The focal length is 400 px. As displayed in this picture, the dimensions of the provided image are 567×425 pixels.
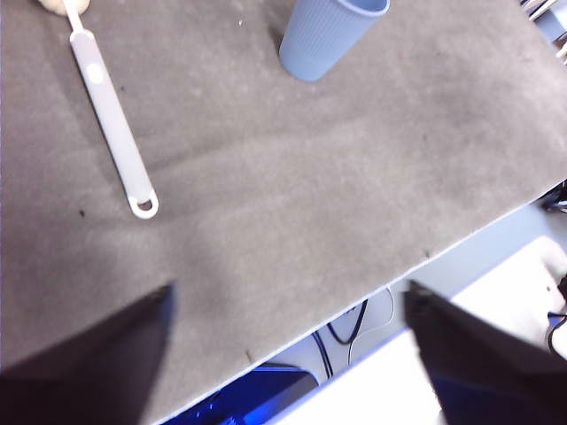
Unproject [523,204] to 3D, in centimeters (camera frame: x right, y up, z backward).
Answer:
(30.1, 1.2, -52.2)

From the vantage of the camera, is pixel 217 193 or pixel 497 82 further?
pixel 497 82

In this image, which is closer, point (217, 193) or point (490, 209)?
point (217, 193)

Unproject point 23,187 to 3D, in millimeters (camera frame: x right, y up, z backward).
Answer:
(-182, 18, -276)

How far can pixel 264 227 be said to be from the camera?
1.126 feet

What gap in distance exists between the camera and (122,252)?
0.28m

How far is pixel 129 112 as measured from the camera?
0.34 meters

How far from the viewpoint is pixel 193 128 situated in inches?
13.96

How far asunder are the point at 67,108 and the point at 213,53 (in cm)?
15.3

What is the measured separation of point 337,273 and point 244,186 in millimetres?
112

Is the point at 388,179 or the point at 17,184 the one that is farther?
the point at 388,179

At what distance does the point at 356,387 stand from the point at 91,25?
38.1 cm

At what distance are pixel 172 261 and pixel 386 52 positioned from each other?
15.96 inches

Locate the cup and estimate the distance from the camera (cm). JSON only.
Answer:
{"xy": [327, 36], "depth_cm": 36.0}

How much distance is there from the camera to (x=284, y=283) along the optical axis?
32.9 cm

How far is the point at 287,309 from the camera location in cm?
32.0

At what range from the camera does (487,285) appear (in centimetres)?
43.3

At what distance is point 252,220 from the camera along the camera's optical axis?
341 millimetres
